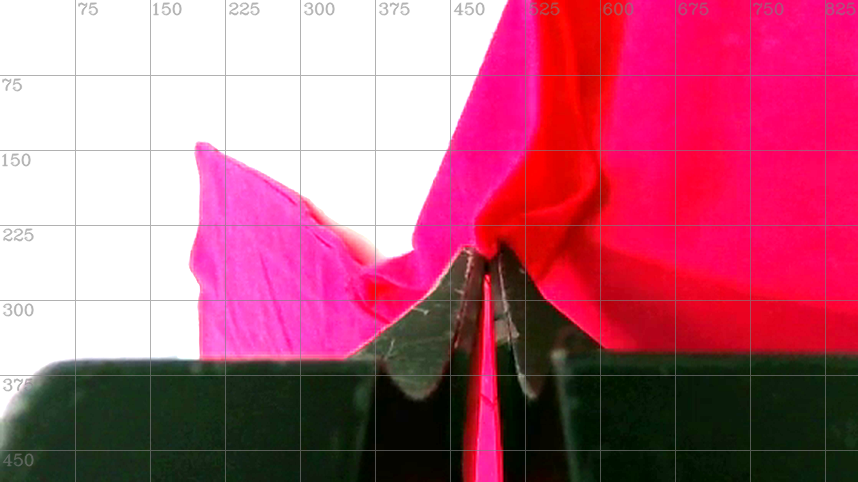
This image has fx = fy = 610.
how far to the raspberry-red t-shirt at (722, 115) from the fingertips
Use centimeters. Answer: 6.4 centimetres
